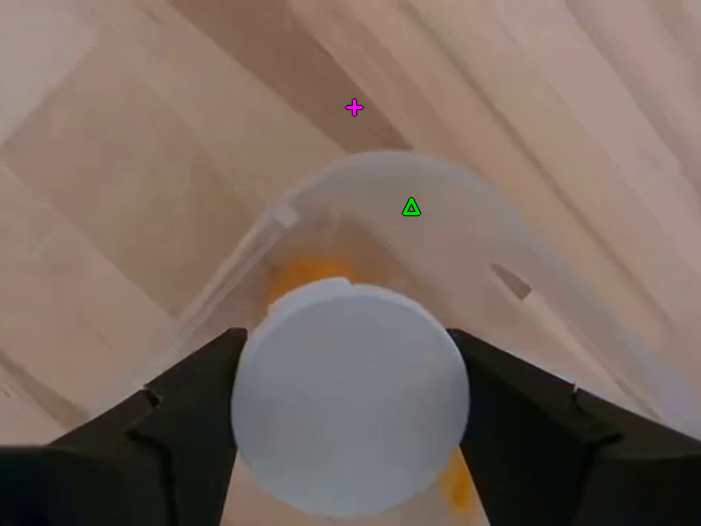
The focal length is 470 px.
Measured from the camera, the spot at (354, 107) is 15cm away.
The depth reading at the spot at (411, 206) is 16cm.
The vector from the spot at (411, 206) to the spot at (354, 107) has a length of 4cm.
